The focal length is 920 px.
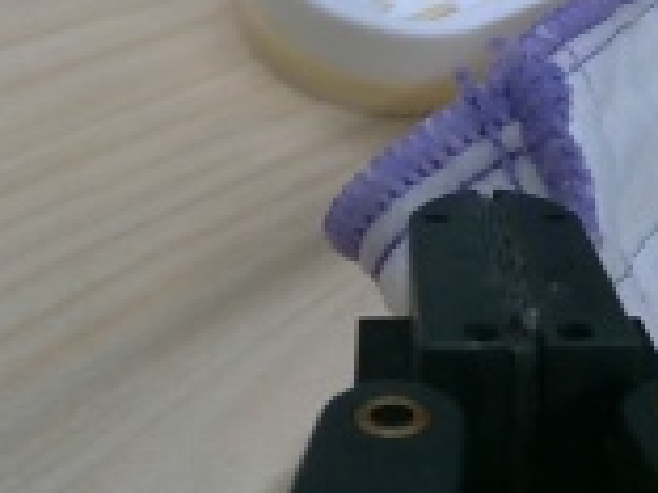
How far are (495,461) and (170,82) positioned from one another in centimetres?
14.7

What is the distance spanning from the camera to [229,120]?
20.3 cm

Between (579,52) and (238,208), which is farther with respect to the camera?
(238,208)

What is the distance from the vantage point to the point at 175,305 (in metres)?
0.171

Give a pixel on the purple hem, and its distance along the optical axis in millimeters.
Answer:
[512,111], 141 millimeters

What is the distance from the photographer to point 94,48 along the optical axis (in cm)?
21.0

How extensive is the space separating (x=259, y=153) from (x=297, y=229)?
2.2 cm

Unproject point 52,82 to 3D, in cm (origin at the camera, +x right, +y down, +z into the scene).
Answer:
(-5.9, -3.5, 20.1)

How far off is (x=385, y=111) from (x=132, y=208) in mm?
63

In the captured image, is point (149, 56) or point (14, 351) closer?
point (14, 351)

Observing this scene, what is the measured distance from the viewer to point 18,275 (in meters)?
0.169

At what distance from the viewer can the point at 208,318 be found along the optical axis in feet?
0.559

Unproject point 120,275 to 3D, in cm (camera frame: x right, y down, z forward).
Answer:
(-3.8, 0.5, 17.3)

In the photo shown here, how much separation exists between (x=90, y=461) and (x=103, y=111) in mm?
80

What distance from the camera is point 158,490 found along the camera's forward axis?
0.487 feet

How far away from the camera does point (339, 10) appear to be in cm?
19.5

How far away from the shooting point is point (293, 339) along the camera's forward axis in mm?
170

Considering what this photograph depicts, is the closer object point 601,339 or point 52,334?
point 601,339
